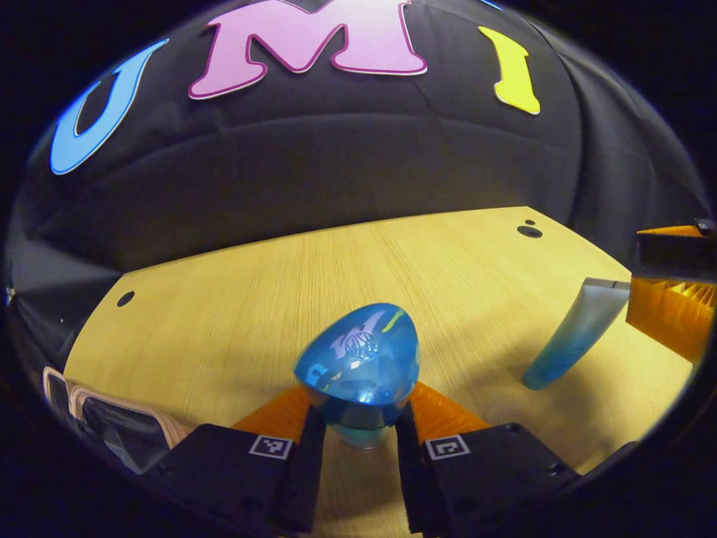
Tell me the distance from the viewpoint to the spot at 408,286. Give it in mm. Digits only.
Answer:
295
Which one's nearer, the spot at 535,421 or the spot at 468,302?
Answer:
spot at 535,421
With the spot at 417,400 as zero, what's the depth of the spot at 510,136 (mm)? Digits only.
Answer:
250
